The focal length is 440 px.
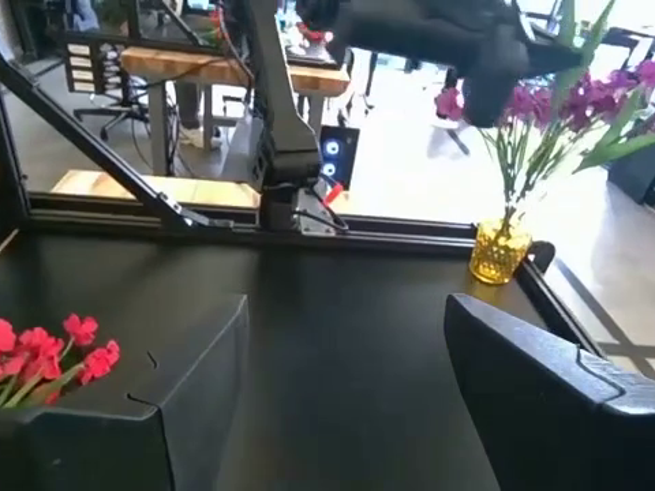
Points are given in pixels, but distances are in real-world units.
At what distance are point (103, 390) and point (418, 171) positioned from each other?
3.096m

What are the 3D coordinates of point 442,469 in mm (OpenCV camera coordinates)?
(102, 199, 394)

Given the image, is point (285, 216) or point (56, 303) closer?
point (56, 303)

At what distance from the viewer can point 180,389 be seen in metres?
0.063

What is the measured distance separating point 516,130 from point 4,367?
0.582 m

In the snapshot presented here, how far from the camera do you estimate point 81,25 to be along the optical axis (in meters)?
1.592

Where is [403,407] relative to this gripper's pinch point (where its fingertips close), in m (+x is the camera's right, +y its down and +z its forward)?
(0.068, 0.143, 0.333)

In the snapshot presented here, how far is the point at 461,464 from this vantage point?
401 mm

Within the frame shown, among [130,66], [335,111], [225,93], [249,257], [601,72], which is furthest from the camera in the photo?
[225,93]

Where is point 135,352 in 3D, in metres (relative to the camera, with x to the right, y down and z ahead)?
(-0.198, 0.110, 0.450)

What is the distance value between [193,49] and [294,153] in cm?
120.6

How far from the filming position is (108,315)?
0.488 metres

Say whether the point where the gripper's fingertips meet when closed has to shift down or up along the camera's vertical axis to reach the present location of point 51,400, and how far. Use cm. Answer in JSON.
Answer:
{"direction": "down", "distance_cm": 11.7}

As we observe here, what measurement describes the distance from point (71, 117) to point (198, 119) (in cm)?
242.1

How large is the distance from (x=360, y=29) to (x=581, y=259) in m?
2.403

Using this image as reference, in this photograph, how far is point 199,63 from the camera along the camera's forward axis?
4.839ft

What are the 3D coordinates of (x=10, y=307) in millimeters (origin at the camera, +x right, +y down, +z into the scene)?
(-350, 68, 474)

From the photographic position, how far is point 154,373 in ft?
0.216

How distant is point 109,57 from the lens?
1560 mm

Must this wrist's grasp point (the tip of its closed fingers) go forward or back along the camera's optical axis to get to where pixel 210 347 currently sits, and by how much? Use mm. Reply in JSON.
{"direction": "back", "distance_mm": 34}

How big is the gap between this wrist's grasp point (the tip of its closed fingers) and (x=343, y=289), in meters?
0.477

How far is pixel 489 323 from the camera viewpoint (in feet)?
0.285

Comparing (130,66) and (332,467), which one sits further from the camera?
(130,66)

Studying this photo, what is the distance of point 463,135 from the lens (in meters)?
3.794

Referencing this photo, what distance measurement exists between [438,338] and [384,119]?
3.528m

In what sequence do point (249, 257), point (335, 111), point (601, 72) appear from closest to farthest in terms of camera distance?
point (601, 72) → point (249, 257) → point (335, 111)
